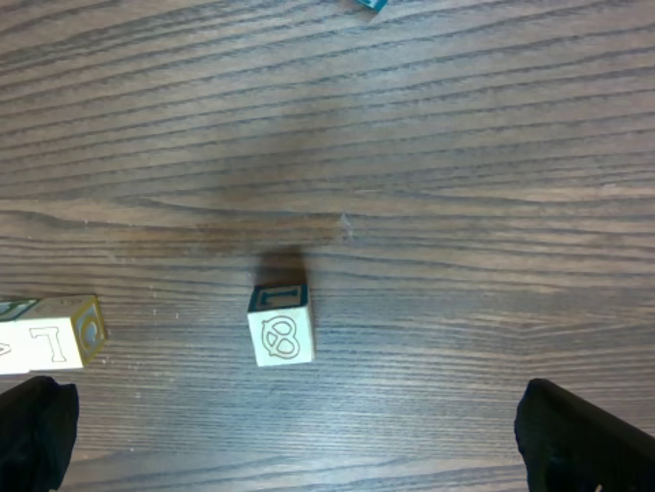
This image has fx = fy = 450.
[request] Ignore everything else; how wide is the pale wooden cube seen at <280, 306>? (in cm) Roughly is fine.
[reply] Roughly 3 cm.
